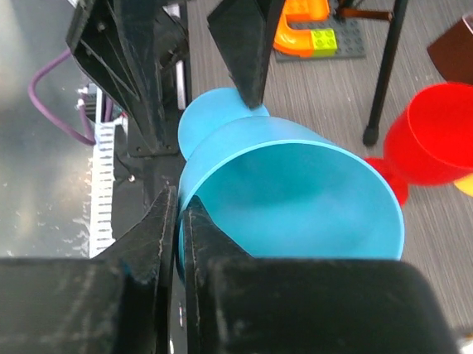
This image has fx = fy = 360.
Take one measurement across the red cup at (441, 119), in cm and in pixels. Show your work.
Actual size ~ 8.2 cm
Edge pixels: (427, 87), (465, 175)
Apparent size = sqrt((465 - 427)**2 + (175 - 87)**2) = 96 px
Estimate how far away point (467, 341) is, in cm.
36.6
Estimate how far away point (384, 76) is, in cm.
41.0
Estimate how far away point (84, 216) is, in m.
0.456
